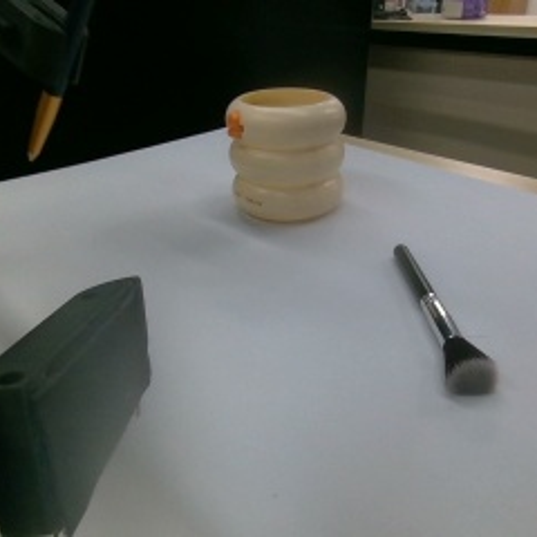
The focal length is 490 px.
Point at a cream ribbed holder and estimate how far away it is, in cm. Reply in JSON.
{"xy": [287, 155], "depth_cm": 39.6}
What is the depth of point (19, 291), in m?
0.341
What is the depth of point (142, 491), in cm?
20.3
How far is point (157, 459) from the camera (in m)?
0.217
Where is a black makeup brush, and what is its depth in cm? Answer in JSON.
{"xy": [435, 318], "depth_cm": 28.8}
